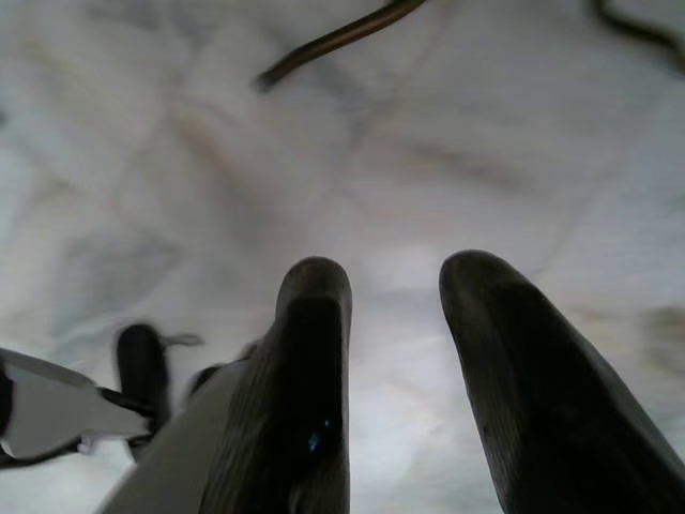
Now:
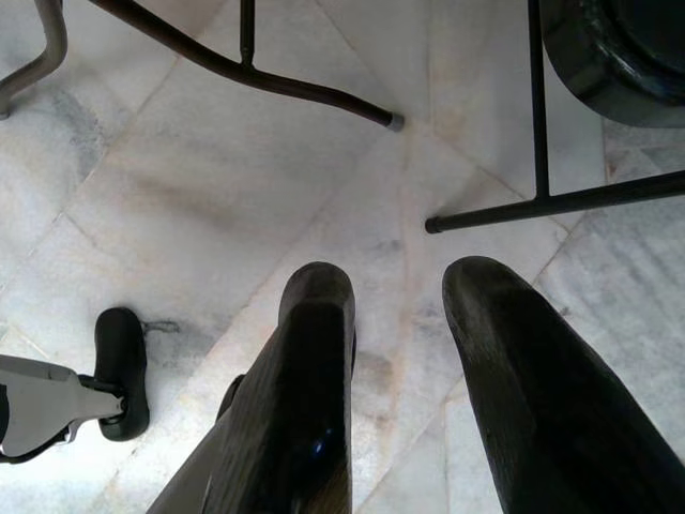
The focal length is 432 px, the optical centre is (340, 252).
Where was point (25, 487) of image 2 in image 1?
out of view
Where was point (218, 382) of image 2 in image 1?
hidden
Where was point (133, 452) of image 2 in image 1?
out of view
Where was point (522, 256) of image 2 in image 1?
[340, 237]
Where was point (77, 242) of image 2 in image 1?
out of view
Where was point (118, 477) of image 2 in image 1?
out of view
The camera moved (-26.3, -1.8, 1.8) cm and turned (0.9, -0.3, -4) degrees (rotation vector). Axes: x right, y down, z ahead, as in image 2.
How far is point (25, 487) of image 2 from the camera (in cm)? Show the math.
In image 1: out of view, so can't triangulate
Depth ~ 64.3 cm
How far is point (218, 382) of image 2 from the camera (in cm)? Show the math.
In image 1: hidden, so can't triangulate
Depth ~ 63.1 cm
